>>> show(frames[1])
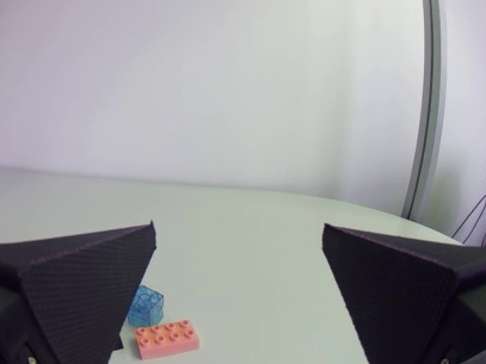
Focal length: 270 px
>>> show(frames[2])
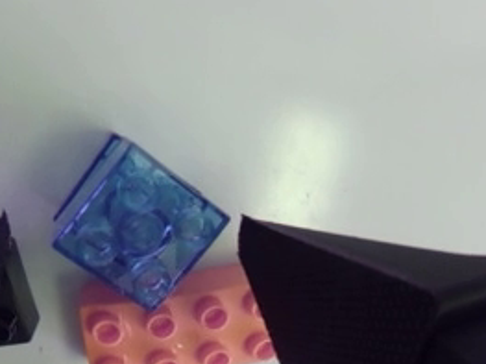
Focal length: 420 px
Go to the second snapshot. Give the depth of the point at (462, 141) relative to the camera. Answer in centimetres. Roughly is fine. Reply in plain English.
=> The point at (462, 141) sits about 17 cm away.
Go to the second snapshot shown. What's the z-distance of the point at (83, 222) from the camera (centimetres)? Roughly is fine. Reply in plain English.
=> Around 9 cm.
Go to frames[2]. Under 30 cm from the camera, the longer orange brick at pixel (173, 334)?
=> yes
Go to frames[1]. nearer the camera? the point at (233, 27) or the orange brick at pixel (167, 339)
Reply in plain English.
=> The closer one is the orange brick at pixel (167, 339).
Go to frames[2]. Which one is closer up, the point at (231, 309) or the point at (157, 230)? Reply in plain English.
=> It looks like the point at (157, 230) is nearer.
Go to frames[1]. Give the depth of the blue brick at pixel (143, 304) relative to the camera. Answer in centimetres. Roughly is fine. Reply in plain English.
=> Roughly 26 cm from the viewpoint.
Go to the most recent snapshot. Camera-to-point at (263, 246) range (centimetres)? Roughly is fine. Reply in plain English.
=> Around 11 cm.
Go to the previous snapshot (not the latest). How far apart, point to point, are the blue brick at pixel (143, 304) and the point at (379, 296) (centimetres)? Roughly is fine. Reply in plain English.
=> I'd say 26 cm.
